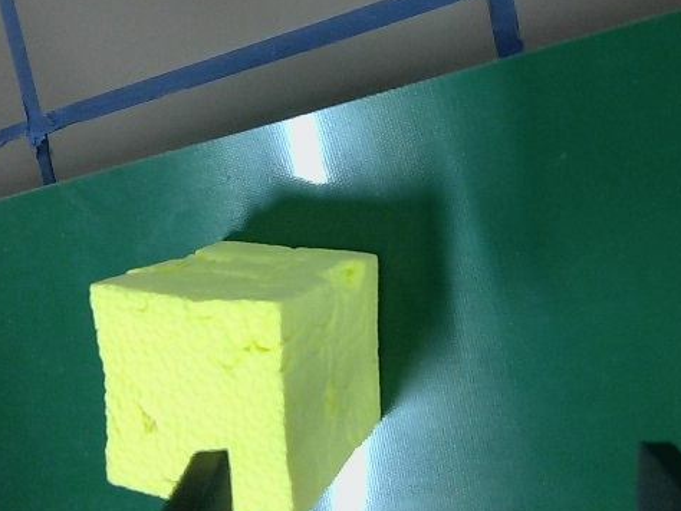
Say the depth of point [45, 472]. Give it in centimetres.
It's about 28.9 centimetres away.

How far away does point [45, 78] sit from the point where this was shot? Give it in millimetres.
Around 345 millimetres.

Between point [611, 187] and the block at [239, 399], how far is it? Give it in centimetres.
It's about 11.7 centimetres.

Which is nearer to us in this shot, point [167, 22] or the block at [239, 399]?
The nearer one is the block at [239, 399].

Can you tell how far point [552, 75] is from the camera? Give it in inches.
Point [552, 75] sits about 7.1 inches away.

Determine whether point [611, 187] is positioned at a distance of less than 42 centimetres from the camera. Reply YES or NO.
YES

